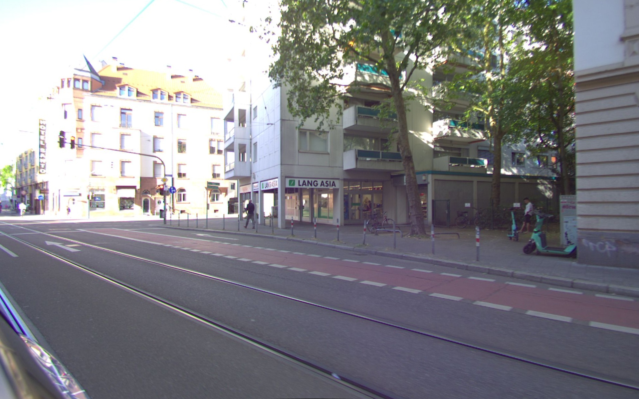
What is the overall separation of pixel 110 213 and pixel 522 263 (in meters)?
48.3

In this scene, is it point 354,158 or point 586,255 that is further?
point 354,158

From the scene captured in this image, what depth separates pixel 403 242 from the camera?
1283 cm

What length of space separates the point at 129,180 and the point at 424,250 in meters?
44.2

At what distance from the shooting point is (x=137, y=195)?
45630mm

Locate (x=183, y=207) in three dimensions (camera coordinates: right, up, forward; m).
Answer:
(-19.04, -1.25, 48.08)

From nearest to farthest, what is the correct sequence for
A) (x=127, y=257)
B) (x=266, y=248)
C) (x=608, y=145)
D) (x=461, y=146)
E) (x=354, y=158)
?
1. (x=608, y=145)
2. (x=127, y=257)
3. (x=266, y=248)
4. (x=354, y=158)
5. (x=461, y=146)

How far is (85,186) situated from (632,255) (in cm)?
5134

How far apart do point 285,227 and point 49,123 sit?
4710 centimetres

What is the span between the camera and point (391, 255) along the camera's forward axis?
10.4m

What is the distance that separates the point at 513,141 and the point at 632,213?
64.4 ft

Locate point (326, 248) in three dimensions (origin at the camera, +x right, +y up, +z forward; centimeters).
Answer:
(46, -186, 1279)

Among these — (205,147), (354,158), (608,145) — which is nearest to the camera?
(608,145)

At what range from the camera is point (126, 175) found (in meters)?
44.5

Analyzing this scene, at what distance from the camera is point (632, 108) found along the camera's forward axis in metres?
7.43

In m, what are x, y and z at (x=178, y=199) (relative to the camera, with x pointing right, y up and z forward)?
(-19.84, -0.18, 48.52)

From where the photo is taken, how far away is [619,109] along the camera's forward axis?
7.56 m

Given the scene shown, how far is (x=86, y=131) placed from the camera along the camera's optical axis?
43.2 metres

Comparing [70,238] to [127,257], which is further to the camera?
[70,238]

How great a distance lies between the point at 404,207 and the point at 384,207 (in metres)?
5.85

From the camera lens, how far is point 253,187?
2698cm

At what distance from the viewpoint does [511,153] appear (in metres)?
30.2

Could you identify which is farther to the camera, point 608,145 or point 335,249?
point 335,249
